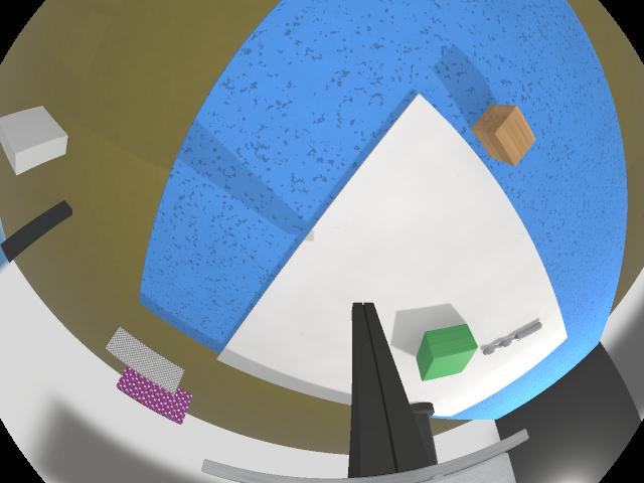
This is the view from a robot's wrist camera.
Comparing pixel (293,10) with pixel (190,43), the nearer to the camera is pixel (293,10).
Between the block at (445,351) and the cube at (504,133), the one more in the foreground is the cube.
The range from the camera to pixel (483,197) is 13 centimetres.
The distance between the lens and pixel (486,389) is 32 centimetres.
